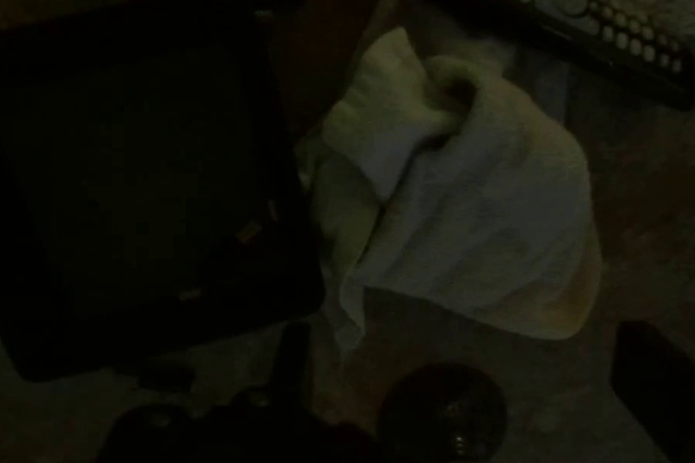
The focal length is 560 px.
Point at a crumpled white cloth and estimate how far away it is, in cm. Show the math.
Location: (472, 204)
Endpoints: (312, 206), (587, 168)
Size in pixels = √((587 − 312)² + (206 − 168)²) = 278 px
Physical size ≈ 15.0 cm
Distance from the camera = focal length × physical size / size in pixels = 560 × 15.0 / 278 = 30.2 cm
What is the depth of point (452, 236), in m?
0.324
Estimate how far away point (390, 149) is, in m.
0.269
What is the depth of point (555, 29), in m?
0.289
